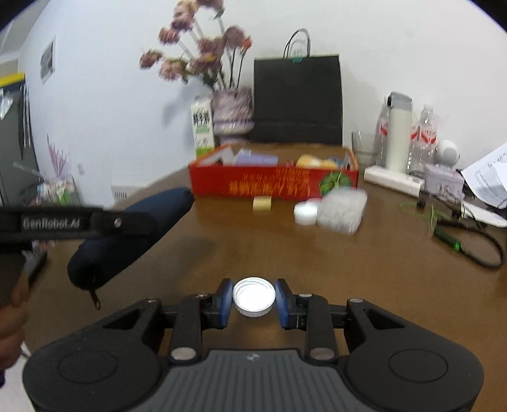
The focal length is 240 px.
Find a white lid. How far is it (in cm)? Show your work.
Position in the image: (306, 213)
Edge pixels: (293, 213), (317, 213)
Apparent size = 317 - 293 = 24 px
True size ≈ 3.7 cm
Depth = focal length * true size / apparent size = 240 * 3.7 / 24 = 37.0 cm
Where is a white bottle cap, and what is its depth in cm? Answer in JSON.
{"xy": [253, 296], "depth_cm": 12.0}
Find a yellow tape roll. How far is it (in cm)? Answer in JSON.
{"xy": [262, 203], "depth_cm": 41.6}
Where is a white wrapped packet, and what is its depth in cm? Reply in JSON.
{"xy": [342, 212], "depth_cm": 32.8}
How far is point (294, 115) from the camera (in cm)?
60.1
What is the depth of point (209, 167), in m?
0.443
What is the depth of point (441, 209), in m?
0.385
